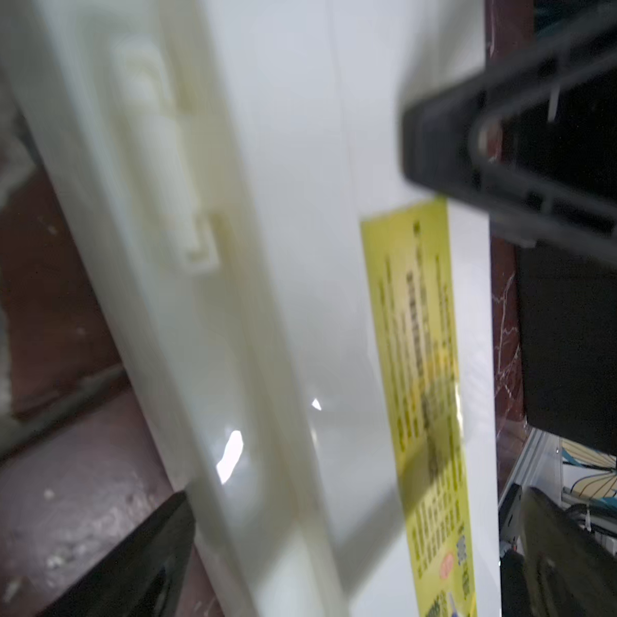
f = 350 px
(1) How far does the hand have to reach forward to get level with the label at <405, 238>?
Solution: The axial distance from the jaws to the label at <405, 238> is 10 mm.
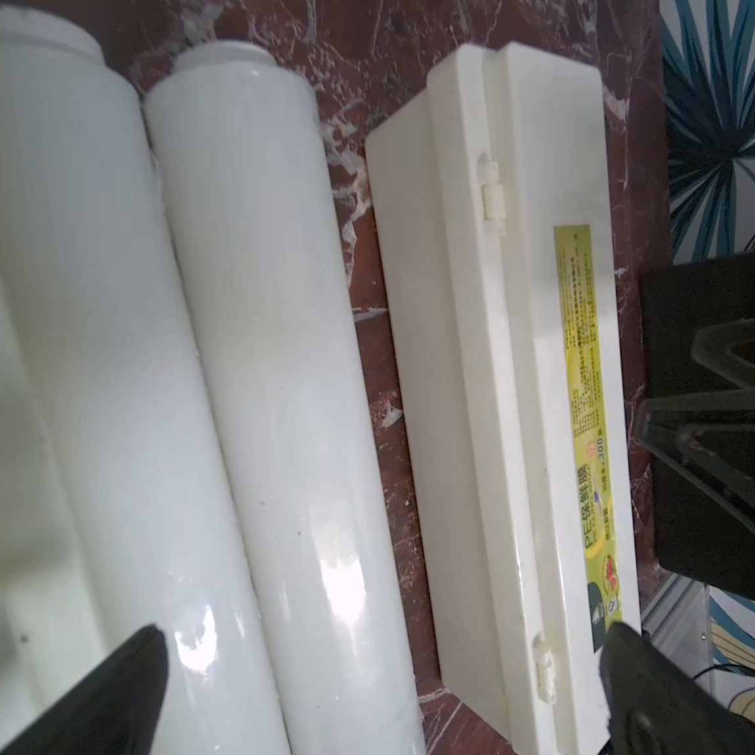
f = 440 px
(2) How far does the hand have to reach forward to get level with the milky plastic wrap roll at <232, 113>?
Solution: The axial distance from the jaws to the milky plastic wrap roll at <232, 113> is 112 mm.
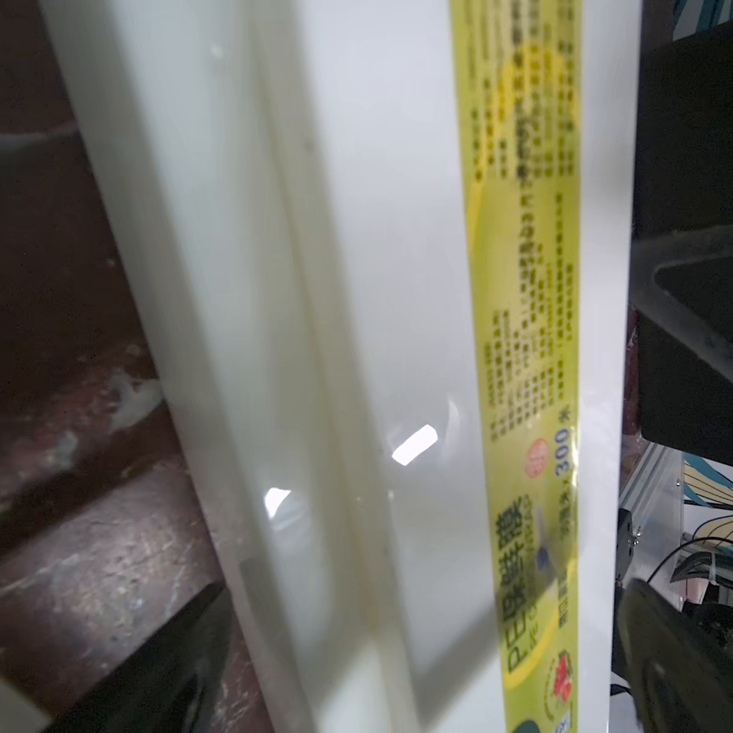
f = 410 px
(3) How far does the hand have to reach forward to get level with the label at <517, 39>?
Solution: The axial distance from the jaws to the label at <517, 39> is 13 mm.
